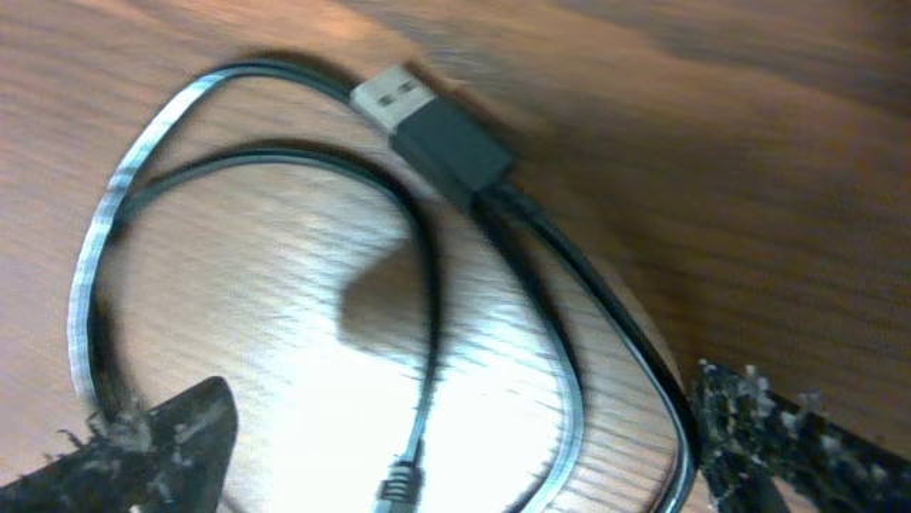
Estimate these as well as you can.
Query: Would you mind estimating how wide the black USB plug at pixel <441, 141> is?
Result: 1.6 centimetres
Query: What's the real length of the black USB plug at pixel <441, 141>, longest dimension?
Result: Best guess, 3.5 centimetres.
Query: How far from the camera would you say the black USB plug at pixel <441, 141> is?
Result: Somewhere near 9.5 centimetres.
